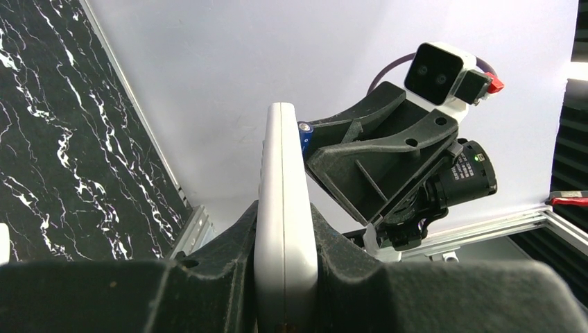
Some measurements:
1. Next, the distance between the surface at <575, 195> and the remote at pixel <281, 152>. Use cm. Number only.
104.9
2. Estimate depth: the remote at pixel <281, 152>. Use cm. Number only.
12.4
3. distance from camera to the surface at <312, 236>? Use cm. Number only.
8.4
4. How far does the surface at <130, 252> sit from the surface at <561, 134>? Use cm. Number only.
291.3
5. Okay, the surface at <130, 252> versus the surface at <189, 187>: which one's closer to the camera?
surface at <130, 252>
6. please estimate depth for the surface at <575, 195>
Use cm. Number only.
81.1
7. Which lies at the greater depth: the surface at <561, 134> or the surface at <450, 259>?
surface at <561, 134>
